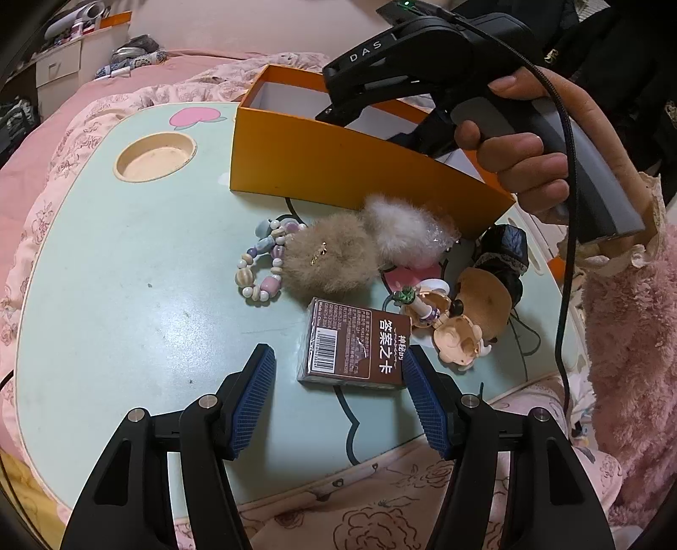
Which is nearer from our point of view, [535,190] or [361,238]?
[535,190]

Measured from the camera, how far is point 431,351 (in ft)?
0.522

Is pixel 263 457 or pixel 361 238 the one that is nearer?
pixel 263 457

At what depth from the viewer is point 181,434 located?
2.18 inches

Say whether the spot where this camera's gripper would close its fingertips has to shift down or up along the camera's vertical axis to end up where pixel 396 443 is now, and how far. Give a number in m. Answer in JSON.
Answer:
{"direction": "down", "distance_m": 0.054}

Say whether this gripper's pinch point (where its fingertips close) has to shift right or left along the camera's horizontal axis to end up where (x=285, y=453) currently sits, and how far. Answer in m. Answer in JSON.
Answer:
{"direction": "left", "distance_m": 0.024}

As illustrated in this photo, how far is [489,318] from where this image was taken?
0.158 meters

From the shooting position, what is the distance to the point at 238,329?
12.7 centimetres

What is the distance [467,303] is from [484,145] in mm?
105

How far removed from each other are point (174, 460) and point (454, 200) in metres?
0.252

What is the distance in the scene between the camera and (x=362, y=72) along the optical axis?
0.356 ft

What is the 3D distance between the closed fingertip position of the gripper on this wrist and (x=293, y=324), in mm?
27

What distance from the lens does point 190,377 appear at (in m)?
0.106

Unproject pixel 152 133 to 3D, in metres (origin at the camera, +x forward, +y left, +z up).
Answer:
(0.174, 0.178, 0.144)

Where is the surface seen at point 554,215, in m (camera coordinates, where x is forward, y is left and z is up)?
(0.101, -0.119, 0.037)

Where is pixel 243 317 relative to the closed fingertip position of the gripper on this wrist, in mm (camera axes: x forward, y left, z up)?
(1, 49, 17)

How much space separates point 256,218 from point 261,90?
0.139m

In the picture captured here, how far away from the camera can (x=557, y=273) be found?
560mm

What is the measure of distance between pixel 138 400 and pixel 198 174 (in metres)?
0.164

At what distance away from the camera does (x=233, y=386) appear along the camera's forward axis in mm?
83

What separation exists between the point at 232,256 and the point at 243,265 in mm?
19

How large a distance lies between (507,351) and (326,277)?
177 millimetres

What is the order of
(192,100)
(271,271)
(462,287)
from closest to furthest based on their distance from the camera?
1. (271,271)
2. (462,287)
3. (192,100)

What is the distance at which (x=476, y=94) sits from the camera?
99 millimetres

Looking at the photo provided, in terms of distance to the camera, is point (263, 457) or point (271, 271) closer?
point (263, 457)

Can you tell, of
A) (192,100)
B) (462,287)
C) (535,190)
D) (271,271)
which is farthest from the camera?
(192,100)

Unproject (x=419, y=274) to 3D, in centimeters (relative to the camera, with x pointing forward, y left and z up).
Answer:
(19.2, -6.4, 0.6)
